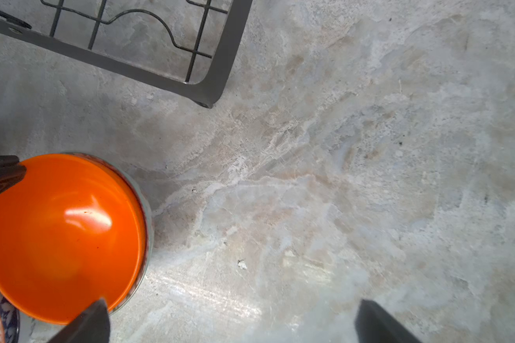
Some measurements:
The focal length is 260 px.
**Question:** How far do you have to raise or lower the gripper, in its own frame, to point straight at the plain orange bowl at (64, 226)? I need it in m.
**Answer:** Go 0.035 meters down.

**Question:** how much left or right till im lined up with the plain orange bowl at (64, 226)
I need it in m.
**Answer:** Looks like 0.121 meters left.

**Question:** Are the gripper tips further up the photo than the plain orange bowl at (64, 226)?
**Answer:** No.

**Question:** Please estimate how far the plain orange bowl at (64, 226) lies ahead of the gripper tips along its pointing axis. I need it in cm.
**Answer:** Around 9.1 centimeters forward.

